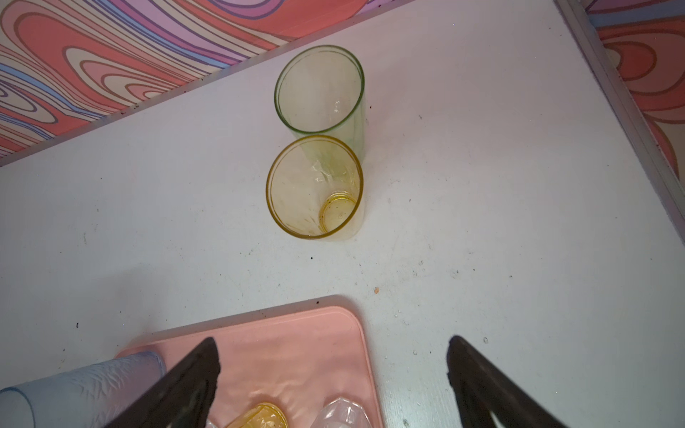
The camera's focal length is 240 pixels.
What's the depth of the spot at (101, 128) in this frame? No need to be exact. about 19 inches
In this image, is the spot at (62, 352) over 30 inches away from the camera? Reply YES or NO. NO
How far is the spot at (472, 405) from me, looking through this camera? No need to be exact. about 3 inches
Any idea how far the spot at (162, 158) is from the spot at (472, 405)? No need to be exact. about 20 inches
